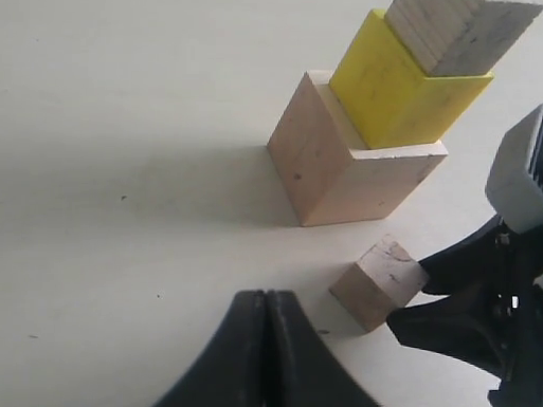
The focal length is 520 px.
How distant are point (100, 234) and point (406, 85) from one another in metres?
0.199

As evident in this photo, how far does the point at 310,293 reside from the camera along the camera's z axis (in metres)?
0.344

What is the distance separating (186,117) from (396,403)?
0.801 feet

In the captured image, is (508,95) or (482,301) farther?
(508,95)

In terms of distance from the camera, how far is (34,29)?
0.389 m

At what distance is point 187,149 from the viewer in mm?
376

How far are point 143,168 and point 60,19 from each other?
152 mm

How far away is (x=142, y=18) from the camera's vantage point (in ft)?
1.451

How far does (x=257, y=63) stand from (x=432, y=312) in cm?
27.6

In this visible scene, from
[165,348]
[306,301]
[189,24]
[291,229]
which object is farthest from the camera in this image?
[189,24]

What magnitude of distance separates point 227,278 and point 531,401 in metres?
0.174

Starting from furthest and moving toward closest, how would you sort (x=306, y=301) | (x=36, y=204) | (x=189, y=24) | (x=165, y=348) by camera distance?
1. (x=189, y=24)
2. (x=306, y=301)
3. (x=36, y=204)
4. (x=165, y=348)

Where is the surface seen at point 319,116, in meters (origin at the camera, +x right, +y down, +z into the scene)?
(0.031, -0.057, 0.342)

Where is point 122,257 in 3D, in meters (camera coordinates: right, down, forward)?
(-0.088, 0.032, 0.309)

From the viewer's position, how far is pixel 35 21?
0.394 m

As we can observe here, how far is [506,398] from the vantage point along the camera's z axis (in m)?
0.248

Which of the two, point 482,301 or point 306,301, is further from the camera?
point 306,301

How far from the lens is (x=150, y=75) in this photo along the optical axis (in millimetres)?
406

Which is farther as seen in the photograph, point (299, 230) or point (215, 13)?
point (215, 13)

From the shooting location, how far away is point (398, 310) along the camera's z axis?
0.310 meters

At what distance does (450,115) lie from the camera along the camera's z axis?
32.7cm

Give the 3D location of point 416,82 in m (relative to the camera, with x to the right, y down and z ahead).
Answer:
(0.079, -0.066, 0.286)

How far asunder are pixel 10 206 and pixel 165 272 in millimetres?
97
